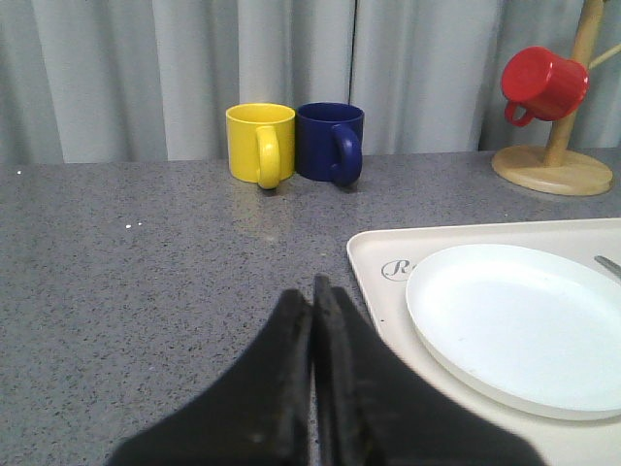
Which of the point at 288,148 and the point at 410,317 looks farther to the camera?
the point at 288,148

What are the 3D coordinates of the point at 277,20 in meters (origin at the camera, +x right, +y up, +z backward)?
(-0.043, 0.243, -0.609)

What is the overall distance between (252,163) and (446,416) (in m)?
0.544

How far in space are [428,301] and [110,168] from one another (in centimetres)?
46.3

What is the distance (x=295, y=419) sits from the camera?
0.233 feet

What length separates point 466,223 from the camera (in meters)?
0.524

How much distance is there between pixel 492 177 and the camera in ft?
2.093

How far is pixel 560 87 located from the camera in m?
0.531

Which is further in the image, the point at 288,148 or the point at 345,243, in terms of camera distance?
the point at 288,148

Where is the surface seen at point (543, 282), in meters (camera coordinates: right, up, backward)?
(0.206, -0.063, -0.424)

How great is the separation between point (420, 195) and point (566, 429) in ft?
1.085

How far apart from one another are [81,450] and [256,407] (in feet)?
0.882

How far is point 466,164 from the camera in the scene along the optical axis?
26.74 inches

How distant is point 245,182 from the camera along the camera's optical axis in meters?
0.612

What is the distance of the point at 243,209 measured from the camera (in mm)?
545

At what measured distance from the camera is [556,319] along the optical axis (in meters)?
0.382

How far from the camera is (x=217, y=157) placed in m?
0.691

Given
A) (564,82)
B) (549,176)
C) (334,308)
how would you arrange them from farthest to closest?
1. (549,176)
2. (564,82)
3. (334,308)

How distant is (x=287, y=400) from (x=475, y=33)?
656 millimetres

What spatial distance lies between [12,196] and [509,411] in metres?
0.564

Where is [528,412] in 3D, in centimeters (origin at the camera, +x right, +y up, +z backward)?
(13.6, -12.6, -30.1)

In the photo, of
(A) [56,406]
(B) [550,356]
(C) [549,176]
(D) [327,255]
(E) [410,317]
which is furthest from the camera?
(C) [549,176]
